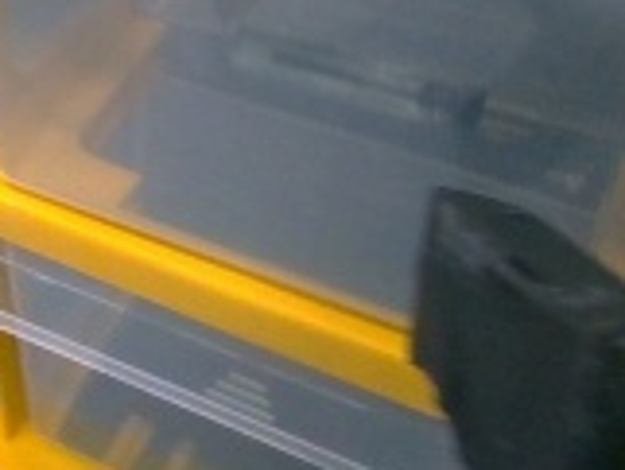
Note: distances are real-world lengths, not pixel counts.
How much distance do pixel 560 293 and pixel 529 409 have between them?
0.037ft

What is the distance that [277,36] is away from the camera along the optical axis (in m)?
0.112

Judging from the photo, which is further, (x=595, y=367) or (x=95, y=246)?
(x=95, y=246)

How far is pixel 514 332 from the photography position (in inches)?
3.34

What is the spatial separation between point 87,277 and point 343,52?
66mm

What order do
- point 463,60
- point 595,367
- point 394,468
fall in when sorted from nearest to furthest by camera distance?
point 595,367 < point 463,60 < point 394,468

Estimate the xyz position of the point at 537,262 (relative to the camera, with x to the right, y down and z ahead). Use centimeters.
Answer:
(2.0, 0.2, 8.6)

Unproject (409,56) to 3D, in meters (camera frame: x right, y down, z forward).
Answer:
(0.011, -0.022, 0.108)

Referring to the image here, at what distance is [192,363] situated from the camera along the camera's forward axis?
0.152 m

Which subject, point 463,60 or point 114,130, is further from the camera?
point 114,130

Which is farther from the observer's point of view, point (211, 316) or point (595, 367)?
point (211, 316)

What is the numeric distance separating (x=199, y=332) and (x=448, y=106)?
0.209 feet

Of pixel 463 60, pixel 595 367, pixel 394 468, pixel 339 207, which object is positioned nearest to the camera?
pixel 595 367

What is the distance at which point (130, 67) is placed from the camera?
12.2cm

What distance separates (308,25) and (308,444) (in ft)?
0.249

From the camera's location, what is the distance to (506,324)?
8.6 cm

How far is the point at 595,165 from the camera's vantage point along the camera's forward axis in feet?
0.328

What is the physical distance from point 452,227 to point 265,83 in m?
0.037

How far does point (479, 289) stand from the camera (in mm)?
90

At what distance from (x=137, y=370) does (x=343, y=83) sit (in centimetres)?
7.0

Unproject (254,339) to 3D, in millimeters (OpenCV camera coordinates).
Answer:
(-10, 18, 145)

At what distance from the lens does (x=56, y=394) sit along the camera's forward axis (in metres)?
0.197

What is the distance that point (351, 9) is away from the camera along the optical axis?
10.6 cm
